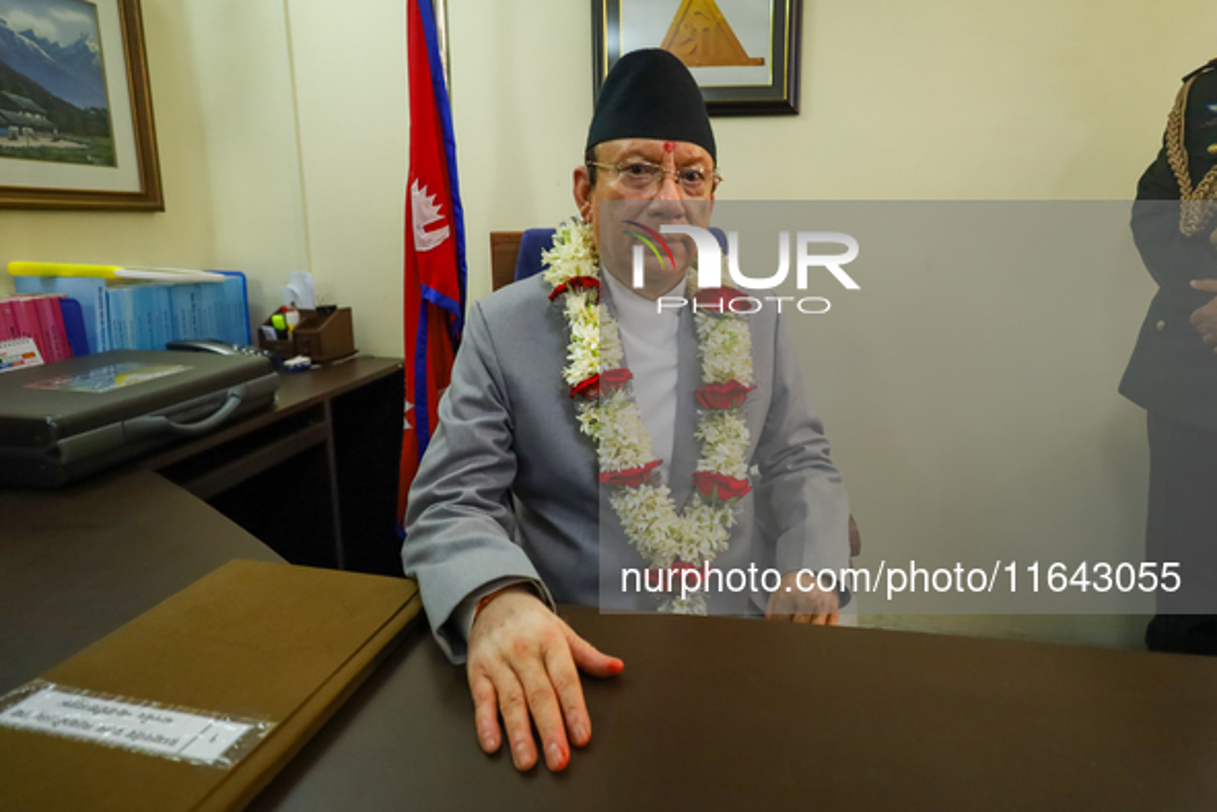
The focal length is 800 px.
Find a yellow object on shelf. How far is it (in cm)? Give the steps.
Position in the image: (112, 273)
Opposite edges: (9, 266), (223, 277)
Span in pixels = sqrt((223 - 9)^2 + (277 - 266)^2) = 214 px
Actual span ≈ 33.7 cm
Depth = focal length * actual span / span in pixels = 800 * 33.7 / 214 = 126.0 cm
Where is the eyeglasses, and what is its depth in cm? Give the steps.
Position in the image: (655, 178)
Opposite edges: (587, 163), (721, 182)
Span in pixels = sqrt((721 - 587)^2 + (182 - 163)^2) = 135 px
Actual span ≈ 15.3 cm
Depth = focal length * actual span / span in pixels = 800 * 15.3 / 135 = 90.7 cm
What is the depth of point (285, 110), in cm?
161.8
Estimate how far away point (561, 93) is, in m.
1.517
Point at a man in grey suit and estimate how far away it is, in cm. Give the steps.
Position in the image: (550, 470)
Opposite edges: (519, 767), (686, 69)
Span in pixels = sqrt((686 - 519)^2 + (767 - 69)^2) = 718 px
Actual span ≈ 76.3 cm
Depth = focal length * actual span / span in pixels = 800 * 76.3 / 718 = 85.0 cm
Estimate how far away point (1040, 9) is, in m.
1.327
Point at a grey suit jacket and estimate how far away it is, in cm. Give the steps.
Position in the image: (554, 487)
Opposite edges: (414, 479), (835, 470)
Span in pixels = sqrt((835 - 414)^2 + (479 - 470)^2) = 421 px
Actual span ≈ 44.4 cm
Depth = focal length * actual span / span in pixels = 800 * 44.4 / 421 = 84.4 cm
